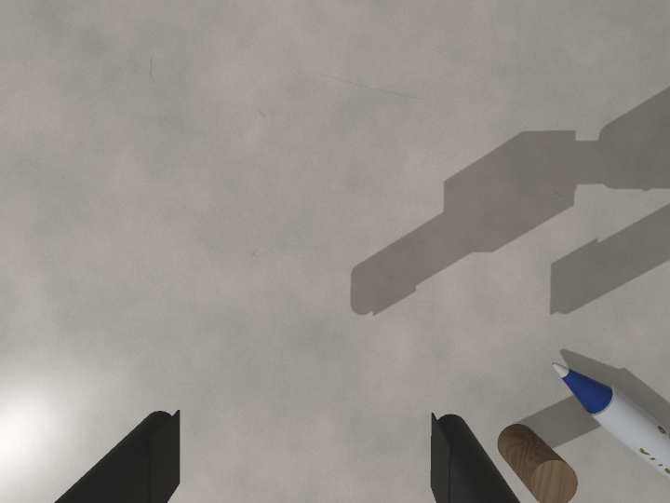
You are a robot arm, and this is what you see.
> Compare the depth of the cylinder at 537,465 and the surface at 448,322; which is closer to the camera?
cylinder at 537,465
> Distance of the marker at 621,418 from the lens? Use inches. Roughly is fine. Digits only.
8
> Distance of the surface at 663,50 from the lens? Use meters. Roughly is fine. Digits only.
0.22
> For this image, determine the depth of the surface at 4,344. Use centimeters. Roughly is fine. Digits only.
22
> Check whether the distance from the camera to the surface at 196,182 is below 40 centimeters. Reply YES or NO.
YES
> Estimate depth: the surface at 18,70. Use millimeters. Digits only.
221
